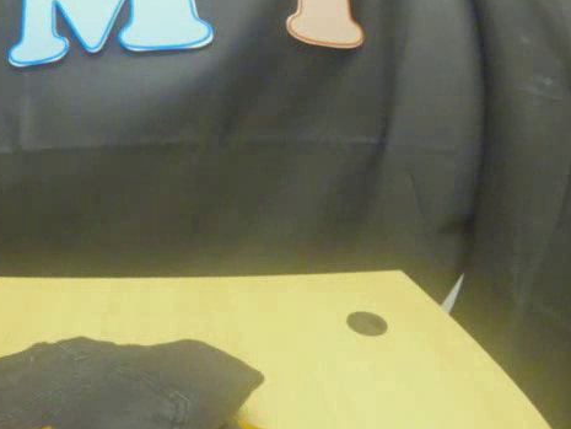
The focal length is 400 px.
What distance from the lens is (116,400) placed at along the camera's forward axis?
0.215 metres

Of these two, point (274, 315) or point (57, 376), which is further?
point (274, 315)

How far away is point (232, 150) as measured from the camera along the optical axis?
625mm

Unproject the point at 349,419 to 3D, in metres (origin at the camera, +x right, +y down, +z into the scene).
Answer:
(0.072, 0.196, 0.304)

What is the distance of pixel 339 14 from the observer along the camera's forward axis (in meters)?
0.628

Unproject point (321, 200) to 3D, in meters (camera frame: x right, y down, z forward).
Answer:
(0.066, -0.028, 0.717)

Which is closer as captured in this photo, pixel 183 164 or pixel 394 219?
pixel 183 164

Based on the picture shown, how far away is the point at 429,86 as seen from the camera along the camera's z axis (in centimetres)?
70.1

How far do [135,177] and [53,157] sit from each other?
0.142 metres

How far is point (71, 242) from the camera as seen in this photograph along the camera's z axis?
58.1cm

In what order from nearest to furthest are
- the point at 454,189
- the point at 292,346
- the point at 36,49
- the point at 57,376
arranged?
the point at 57,376, the point at 292,346, the point at 36,49, the point at 454,189

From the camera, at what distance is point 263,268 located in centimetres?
70.9

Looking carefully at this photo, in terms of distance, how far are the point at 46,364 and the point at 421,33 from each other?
85.1 centimetres

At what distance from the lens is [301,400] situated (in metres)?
0.324

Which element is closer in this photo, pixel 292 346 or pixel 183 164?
pixel 292 346

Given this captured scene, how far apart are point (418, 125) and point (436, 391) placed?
1.767 ft

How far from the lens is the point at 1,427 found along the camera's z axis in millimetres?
194

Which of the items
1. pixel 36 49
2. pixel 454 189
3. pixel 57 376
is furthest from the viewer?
pixel 454 189

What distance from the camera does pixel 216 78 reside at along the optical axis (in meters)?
0.582

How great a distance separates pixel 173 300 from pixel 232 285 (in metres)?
0.091

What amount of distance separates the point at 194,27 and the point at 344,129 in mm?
318

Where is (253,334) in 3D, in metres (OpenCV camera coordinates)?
(-0.030, 0.150, 0.419)

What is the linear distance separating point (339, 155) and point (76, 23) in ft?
1.677
